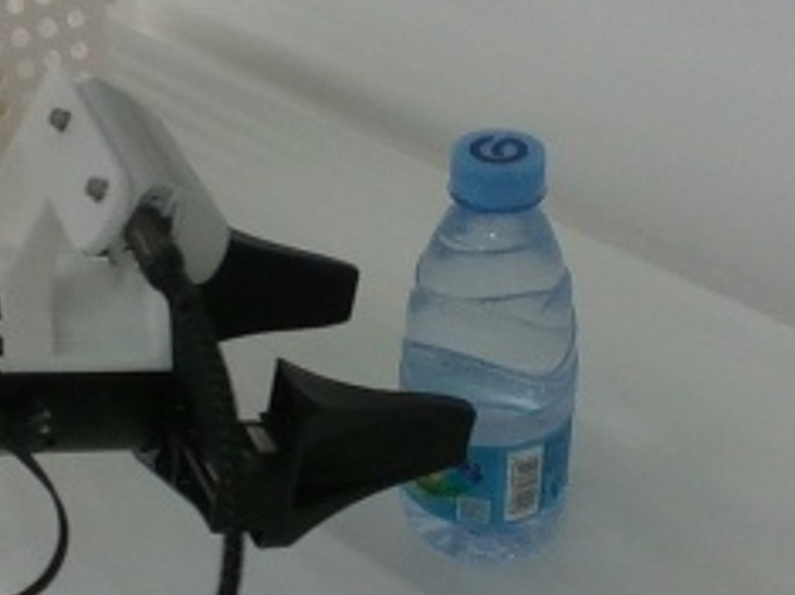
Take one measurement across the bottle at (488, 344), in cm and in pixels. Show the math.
Real span ≈ 6.0 cm
Endpoints: (404, 344), (573, 344)
Span in pixels = 573 − 404 = 169 px
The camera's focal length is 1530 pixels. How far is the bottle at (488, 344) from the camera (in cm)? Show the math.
Depth = focal length × real span ÷ span in pixels = 1530 × 6.0 ÷ 169 = 54.3 cm
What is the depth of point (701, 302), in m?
0.74
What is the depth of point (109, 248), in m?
0.41
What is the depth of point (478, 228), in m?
0.51
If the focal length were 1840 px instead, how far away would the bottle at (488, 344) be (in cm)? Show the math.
Depth = focal length × real span ÷ span in pixels = 1840 × 6.0 ÷ 169 = 65.3 cm
